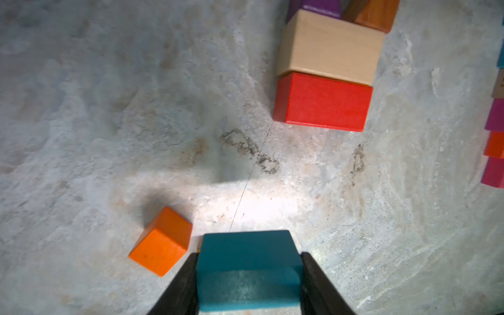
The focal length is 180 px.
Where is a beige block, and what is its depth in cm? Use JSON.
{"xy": [328, 47], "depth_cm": 10.8}
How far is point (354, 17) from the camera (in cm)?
10.9
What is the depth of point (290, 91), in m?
0.112
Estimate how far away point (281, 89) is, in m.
0.128
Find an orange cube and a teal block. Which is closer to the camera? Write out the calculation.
Orange cube: pixel (161, 245), depth ≈ 12.4 cm
Teal block: pixel (249, 267), depth ≈ 7.9 cm
Comparison: 7.9 < 12.4
Answer: teal block
